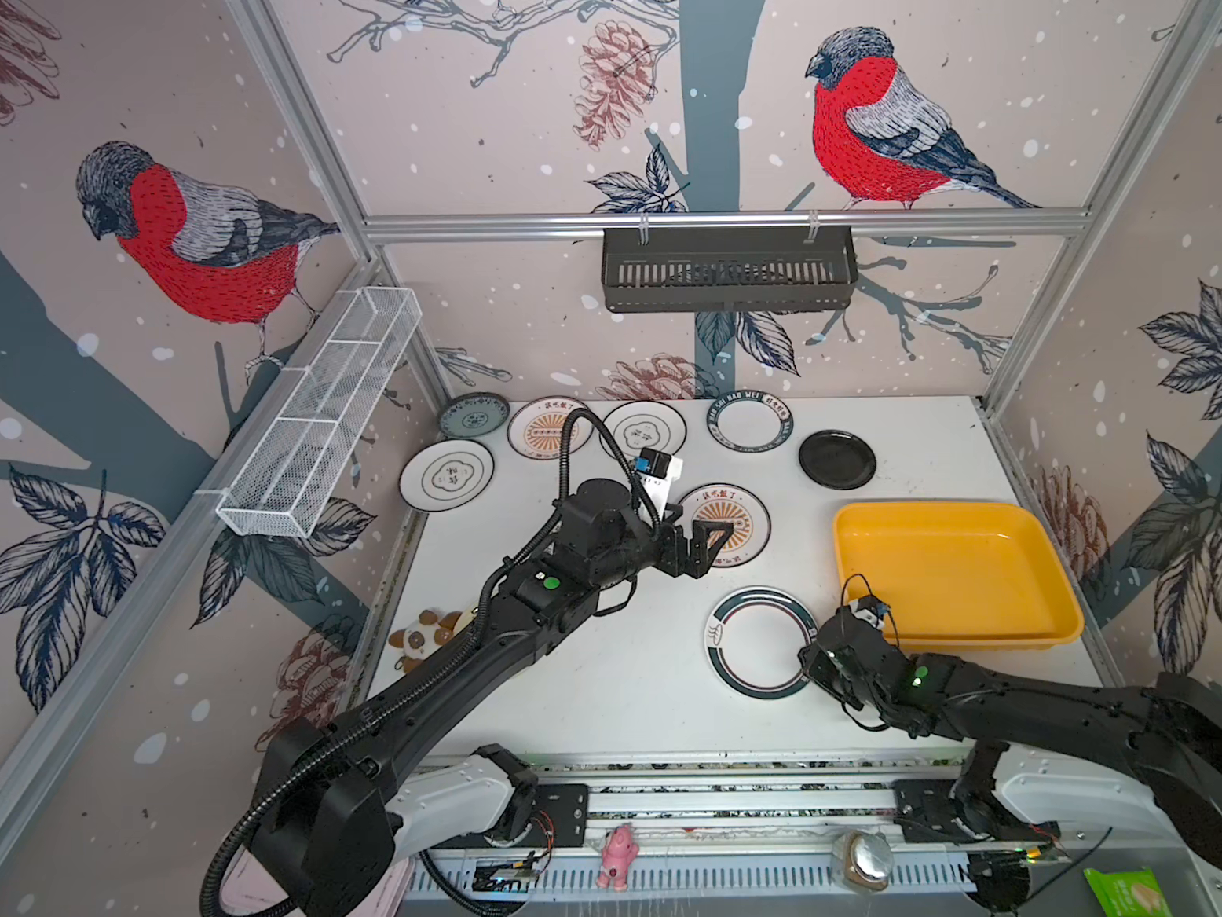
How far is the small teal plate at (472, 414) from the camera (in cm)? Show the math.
Endpoints: (438, 427), (506, 401)
Real size ~ 14.6 cm
Apparent size = sqrt((506 - 438)**2 + (427 - 401)**2) = 73 px
Focal length ~ 570 px
Depth = focal length * real size / apparent size = 570 * 14.6 / 73 = 114.0 cm
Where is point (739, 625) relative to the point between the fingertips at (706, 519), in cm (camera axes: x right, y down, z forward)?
5.6, 18.4, 14.4
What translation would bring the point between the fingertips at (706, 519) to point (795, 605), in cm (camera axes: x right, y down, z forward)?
14.6, 15.4, 14.9
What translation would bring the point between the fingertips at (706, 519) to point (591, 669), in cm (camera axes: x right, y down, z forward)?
-17.4, 24.4, 11.8
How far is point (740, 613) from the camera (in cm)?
92.1
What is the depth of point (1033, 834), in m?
0.725
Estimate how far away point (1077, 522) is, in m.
0.999
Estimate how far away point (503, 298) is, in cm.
107.6
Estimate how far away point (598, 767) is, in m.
0.809
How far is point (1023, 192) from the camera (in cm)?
91.5
